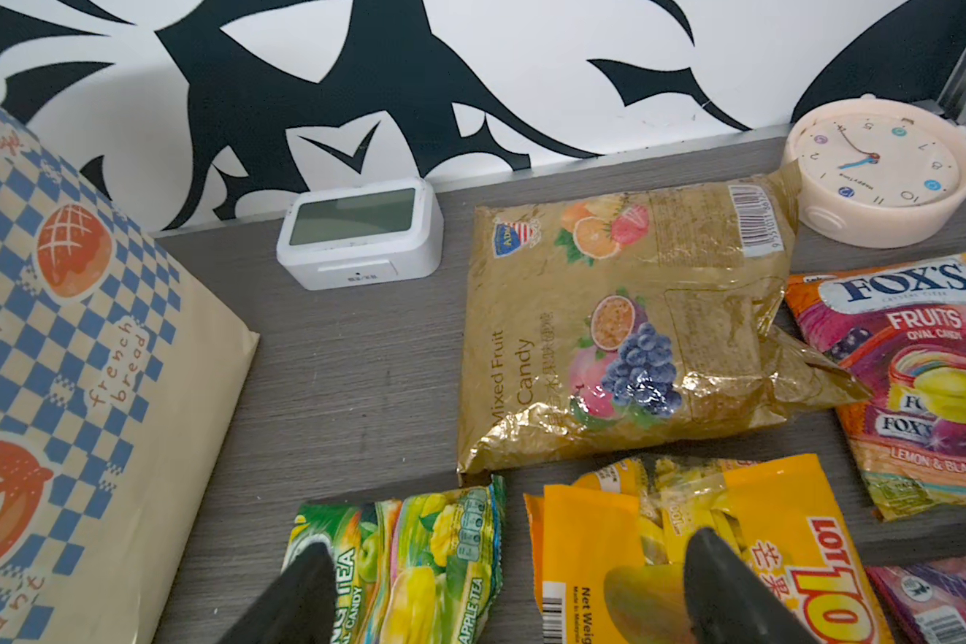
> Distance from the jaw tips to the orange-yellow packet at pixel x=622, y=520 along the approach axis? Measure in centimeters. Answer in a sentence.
The forward distance from the fingertips along the gripper's axis to the orange-yellow packet at pixel x=622, y=520 is 11.0 centimeters.
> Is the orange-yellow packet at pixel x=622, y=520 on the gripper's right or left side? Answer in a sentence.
Measured against the claw, the orange-yellow packet at pixel x=622, y=520 lies right.
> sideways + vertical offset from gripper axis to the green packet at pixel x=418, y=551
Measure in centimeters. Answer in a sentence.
The alignment correction needed for the green packet at pixel x=418, y=551 in the gripper's own frame is 5.9 centimeters left and 16.9 centimeters down.
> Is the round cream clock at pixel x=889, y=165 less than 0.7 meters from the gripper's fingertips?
Yep
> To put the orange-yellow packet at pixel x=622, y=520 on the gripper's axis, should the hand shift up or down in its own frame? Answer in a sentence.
To aim directly at the orange-yellow packet at pixel x=622, y=520, the end effector must shift, in its own frame, down.
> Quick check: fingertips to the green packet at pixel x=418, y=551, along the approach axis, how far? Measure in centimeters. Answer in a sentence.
For the fingertips to be even with the green packet at pixel x=418, y=551, the arm must advance 11.9 centimeters.
